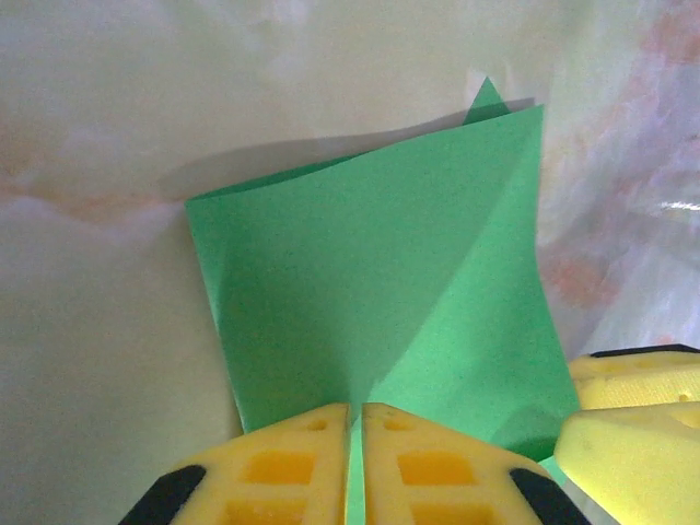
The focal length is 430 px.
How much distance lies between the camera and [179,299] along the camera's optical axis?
66 mm

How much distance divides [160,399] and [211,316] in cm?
1.5

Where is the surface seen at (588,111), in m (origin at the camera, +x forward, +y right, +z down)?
(0.133, 0.075, -0.047)

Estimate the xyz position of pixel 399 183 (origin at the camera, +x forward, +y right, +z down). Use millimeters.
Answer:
(87, 10, -16)

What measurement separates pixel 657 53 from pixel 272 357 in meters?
0.175

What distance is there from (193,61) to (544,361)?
0.402 feet

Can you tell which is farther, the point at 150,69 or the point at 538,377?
the point at 538,377

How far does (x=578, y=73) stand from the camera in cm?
12.4

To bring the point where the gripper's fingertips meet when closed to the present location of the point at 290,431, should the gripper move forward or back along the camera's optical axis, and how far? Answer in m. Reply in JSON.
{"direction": "back", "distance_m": 0.020}

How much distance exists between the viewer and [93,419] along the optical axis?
6.2 cm

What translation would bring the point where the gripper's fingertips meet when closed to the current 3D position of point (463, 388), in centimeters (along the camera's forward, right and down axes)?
(2.1, 3.0, 0.5)

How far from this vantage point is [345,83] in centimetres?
7.6

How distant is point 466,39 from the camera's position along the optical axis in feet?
0.304

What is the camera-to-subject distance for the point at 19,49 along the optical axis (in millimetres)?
49

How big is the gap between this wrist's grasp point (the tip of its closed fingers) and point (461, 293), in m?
0.036

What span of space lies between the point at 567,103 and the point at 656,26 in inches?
2.48

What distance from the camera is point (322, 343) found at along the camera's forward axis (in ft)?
0.275

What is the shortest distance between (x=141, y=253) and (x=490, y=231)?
0.081 metres

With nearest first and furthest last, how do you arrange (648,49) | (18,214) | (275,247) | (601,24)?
1. (18,214)
2. (275,247)
3. (601,24)
4. (648,49)

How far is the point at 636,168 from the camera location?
6.49 inches

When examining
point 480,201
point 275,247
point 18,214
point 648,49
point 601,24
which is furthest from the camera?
point 648,49

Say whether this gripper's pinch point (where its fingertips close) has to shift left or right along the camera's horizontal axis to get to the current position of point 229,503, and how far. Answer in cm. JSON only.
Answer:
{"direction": "left", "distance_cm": 1.7}

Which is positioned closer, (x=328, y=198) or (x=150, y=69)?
(x=150, y=69)

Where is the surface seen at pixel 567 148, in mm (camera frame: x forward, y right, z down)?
(129, 66, -35)

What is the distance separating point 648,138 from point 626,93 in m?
0.031

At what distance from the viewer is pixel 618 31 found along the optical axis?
13.4 cm

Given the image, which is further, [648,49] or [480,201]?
[648,49]
